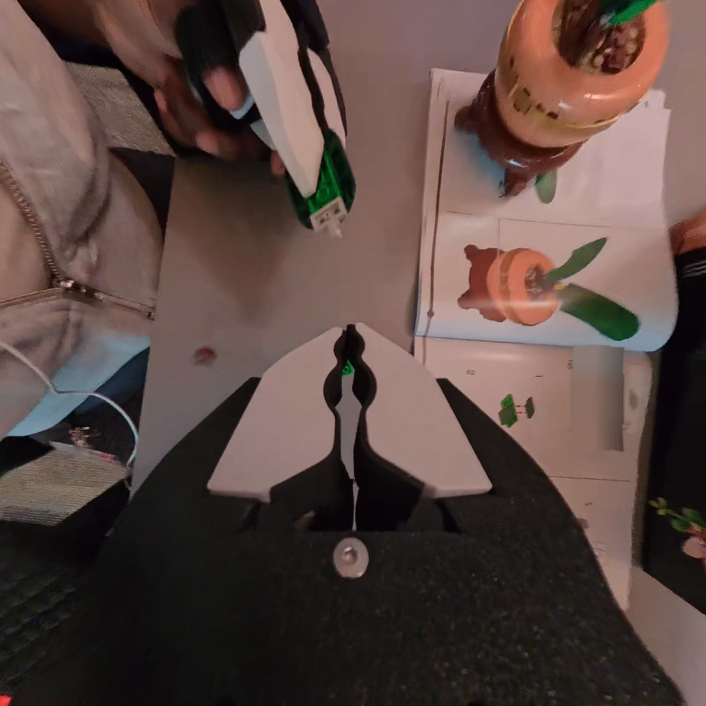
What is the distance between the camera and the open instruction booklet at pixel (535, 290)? 0.209m
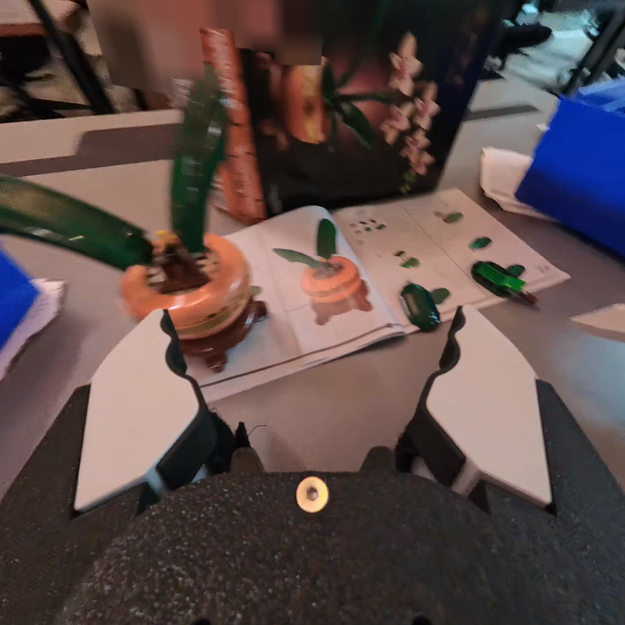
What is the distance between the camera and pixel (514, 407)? 0.070m
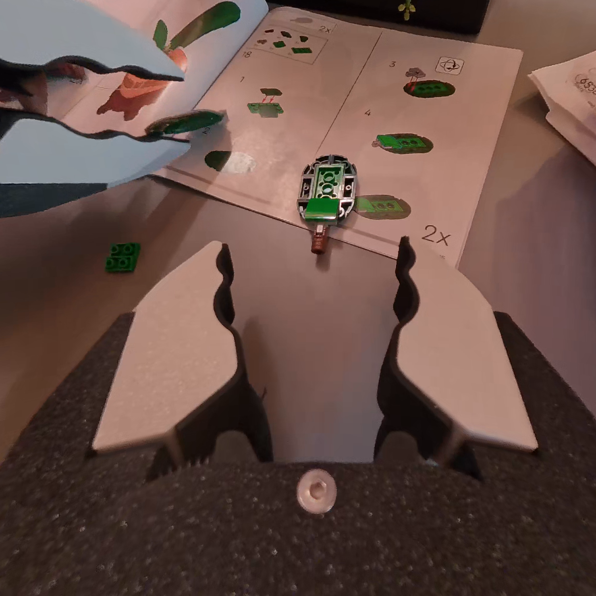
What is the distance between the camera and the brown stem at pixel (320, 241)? 0.160m
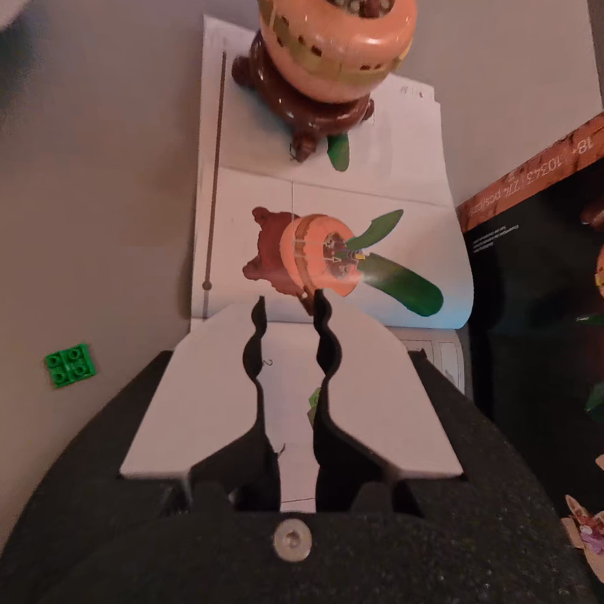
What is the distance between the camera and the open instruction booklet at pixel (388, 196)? 0.229m
